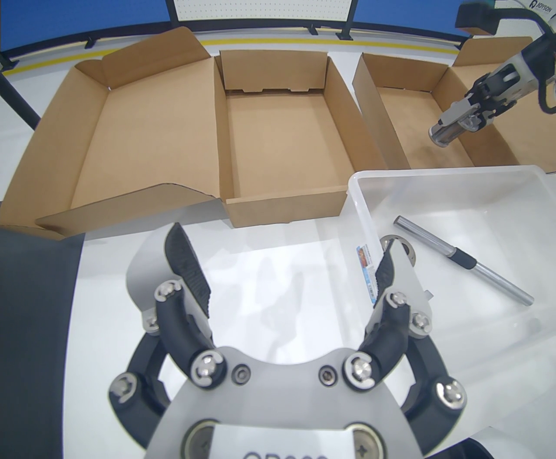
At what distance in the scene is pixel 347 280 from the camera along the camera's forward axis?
10.43 inches

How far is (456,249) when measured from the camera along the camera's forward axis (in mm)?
276

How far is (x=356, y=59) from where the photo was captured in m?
0.508

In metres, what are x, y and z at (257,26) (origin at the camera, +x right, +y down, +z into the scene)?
(-0.116, -1.486, 1.417)

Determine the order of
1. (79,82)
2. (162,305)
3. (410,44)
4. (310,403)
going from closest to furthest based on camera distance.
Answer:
1. (310,403)
2. (162,305)
3. (79,82)
4. (410,44)

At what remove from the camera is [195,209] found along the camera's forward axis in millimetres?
293

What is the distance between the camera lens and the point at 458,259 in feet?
0.904

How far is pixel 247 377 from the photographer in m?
0.061

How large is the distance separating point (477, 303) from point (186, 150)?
17.24 inches

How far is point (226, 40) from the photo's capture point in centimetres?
136.3

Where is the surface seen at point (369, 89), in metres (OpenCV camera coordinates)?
(0.176, -0.261, 0.367)

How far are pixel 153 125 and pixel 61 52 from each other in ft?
6.170

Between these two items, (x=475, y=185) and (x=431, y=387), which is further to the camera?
(x=475, y=185)

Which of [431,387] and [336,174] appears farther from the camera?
[336,174]

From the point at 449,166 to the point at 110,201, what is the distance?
0.518 meters

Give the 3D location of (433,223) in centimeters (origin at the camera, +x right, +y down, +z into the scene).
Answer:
(24.6, -1.3, 31.2)

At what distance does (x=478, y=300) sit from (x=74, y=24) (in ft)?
7.683

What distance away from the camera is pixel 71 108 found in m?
0.279

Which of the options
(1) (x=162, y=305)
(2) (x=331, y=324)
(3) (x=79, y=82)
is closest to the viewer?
(1) (x=162, y=305)

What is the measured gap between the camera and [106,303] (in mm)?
238

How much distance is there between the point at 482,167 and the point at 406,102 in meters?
0.279

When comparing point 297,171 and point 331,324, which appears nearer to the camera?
point 331,324

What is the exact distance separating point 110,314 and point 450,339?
1.351 ft
